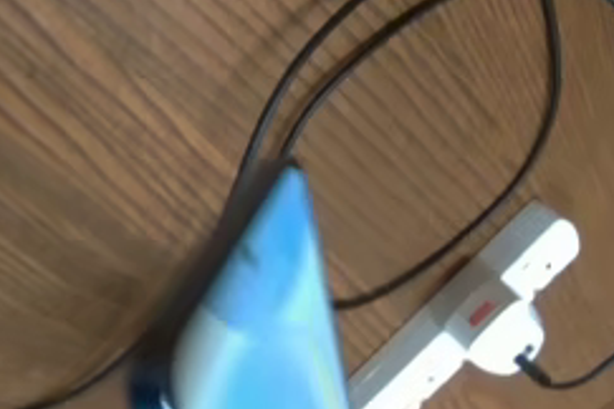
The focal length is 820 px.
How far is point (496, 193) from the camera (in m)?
0.510
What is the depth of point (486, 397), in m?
0.685
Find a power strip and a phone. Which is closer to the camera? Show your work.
Power strip: pixel (476, 324), depth ≈ 50.4 cm
Phone: pixel (241, 407), depth ≈ 13.2 cm
Compare the depths: 13.2 < 50.4
Answer: phone
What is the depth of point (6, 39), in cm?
29.6
